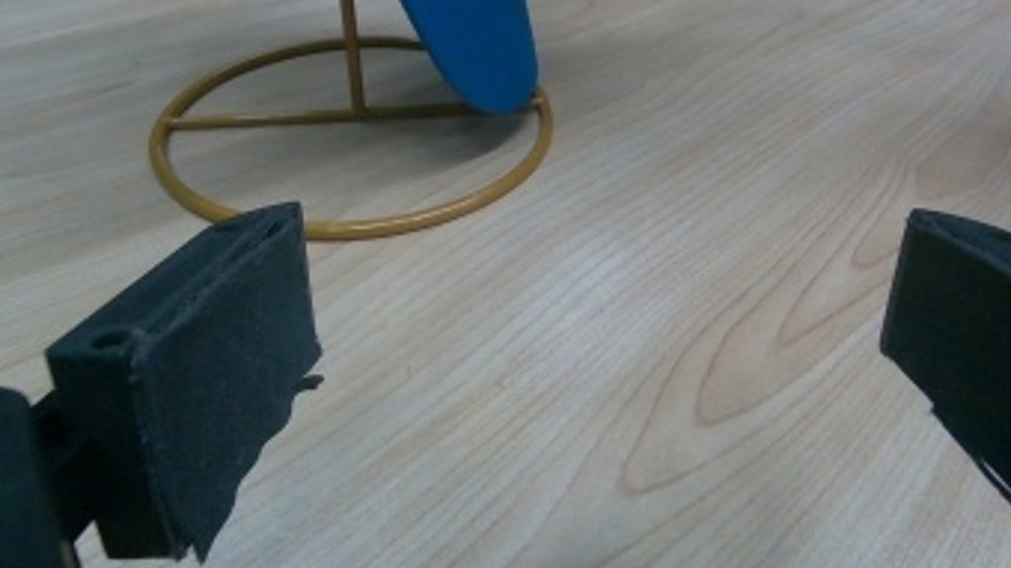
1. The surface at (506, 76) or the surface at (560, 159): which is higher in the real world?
It's the surface at (506, 76).
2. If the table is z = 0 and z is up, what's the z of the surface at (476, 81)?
Its height is 37 millimeters.
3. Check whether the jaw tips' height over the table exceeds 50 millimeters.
Yes
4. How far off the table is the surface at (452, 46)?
It's 50 millimeters up.
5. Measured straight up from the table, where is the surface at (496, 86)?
It's 32 millimeters up.
